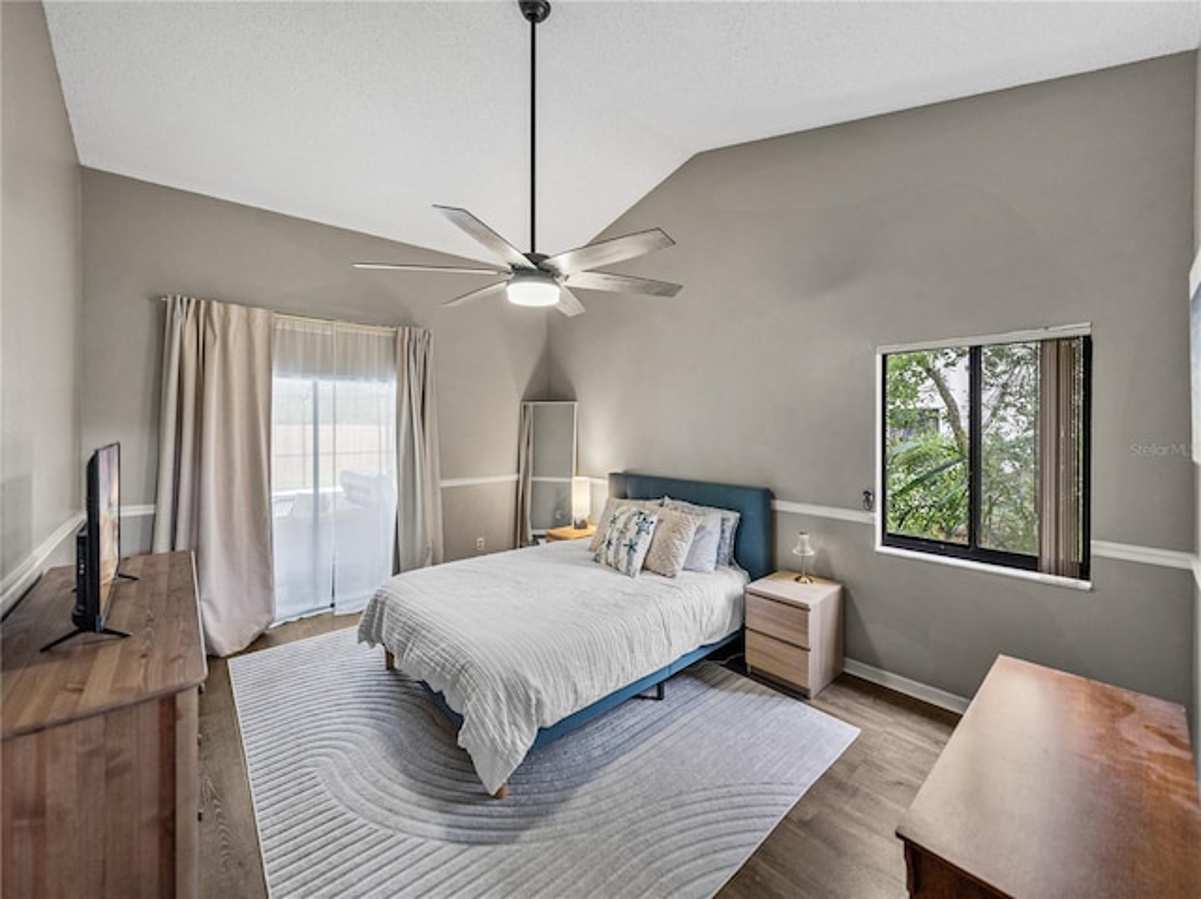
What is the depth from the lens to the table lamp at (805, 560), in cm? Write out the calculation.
Edge pixels: (806, 532), (801, 583)
Actual span across the view ≈ 32.8 cm
Span in the image = √((806 - 801)² + (583 - 532)²) = 51 px
Focal length ≈ 500 px
Distance = focal length × actual span / span in the image = 500 × 32.8 / 51 = 321.6 cm
